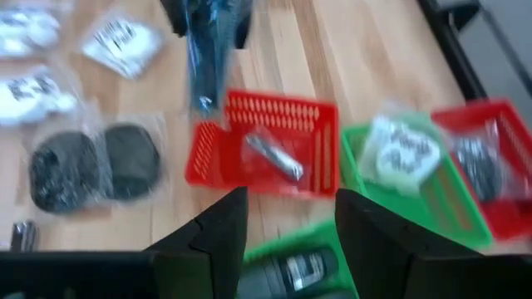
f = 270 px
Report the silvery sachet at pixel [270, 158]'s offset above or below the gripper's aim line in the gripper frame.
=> Down: 6.6 centimetres.
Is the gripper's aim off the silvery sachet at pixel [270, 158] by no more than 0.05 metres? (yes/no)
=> No.
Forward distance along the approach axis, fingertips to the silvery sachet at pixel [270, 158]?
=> About 20.5 centimetres.
